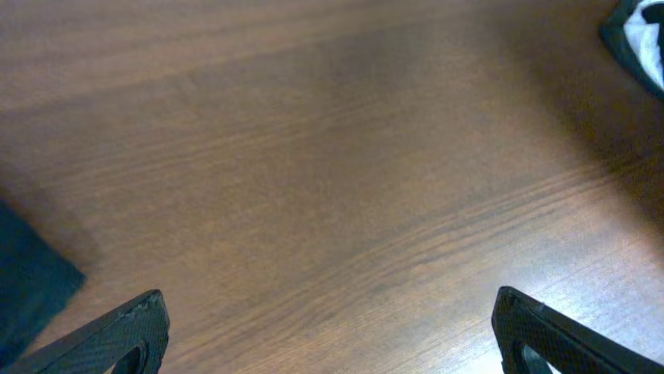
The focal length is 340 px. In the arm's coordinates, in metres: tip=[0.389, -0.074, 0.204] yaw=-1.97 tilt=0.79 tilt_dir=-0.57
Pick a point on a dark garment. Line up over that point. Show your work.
Dark garment: at (39, 278)
Spot straight below the gripper: (288, 301)
Gap right in the image ≈ -0.187 m
Gap up in the image ≈ 0.013 m
Image right, in the arm's axes = (cos(yaw), sin(yaw)) = (cos(-1.97), sin(-1.97)) = (-0.389, -0.921)
Image up, in the arm's axes = (-sin(yaw), cos(yaw)) = (0.921, -0.389)
Move = gap right * image right + gap up * image up = -0.187 * (-0.389, -0.921) + 0.013 * (0.921, -0.389) = (0.085, 0.167) m
New position = tip + move = (0.389, -0.074) + (0.085, 0.167) = (0.474, 0.093) m
Length of the move = sqrt(0.085^2 + 0.167^2) = 0.187 m
Lined up to begin with (within 0.02 m)? 0.187 >= 0.02, so no
